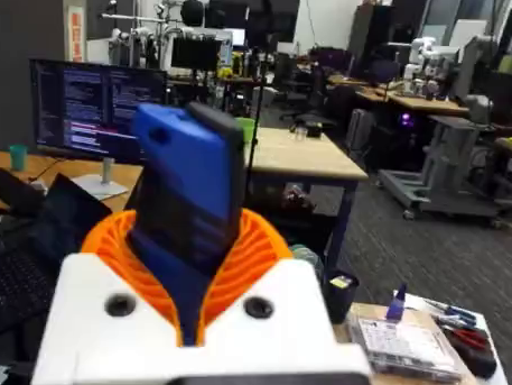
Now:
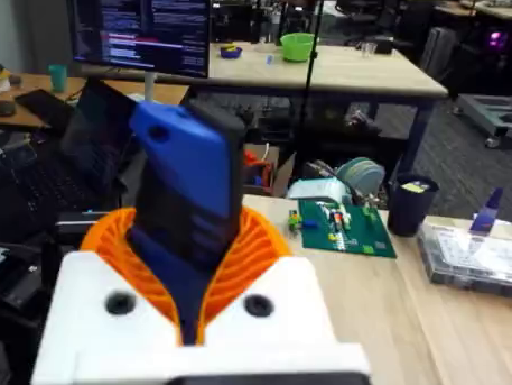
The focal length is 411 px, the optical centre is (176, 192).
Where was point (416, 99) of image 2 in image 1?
[342, 181]
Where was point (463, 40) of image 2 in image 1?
[379, 122]
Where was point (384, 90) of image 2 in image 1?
[315, 173]
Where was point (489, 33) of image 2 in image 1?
[400, 114]
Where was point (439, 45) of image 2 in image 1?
[360, 124]
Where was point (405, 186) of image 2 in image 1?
[332, 281]
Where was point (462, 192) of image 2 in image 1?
[387, 261]
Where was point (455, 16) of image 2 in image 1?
[372, 101]
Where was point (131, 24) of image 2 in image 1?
[93, 115]
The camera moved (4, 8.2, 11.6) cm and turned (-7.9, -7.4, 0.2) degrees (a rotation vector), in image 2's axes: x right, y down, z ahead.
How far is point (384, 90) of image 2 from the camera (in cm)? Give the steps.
In image 1: (315, 173)
Lens distortion: small
Corrected for the turn = (315, 173) rotated by (7.9, 7.4, -0.2) degrees = (380, 112)
Shift in y = 112 - 90 = 22 px
Pixels from centre = 112 - 192 = -80 px
Depth = (focal length × move down - pixels from centre × move ahead) / shift = (411 × 8.2 - (-80) × 11.6) / 22 = (3370.2 - (-928)) / 22 = 4298.2 / 22 = 195.4 cm
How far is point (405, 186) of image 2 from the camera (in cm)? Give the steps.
In image 1: (332, 281)
Lens distortion: small
Corrected for the turn = (332, 281) rotated by (7.9, 7.4, -0.2) degrees = (392, 226)
Shift in y = 226 - 186 = 40 px
Pixels from centre = 226 - 192 = 34 px
Depth = (focal length × move down - pixels from centre × move ahead) / shift = (411 × 8.2 - 34 × 11.6) / 40 = (3370.2 - 394.4) / 40 = 2975.8 / 40 = 74.4 cm
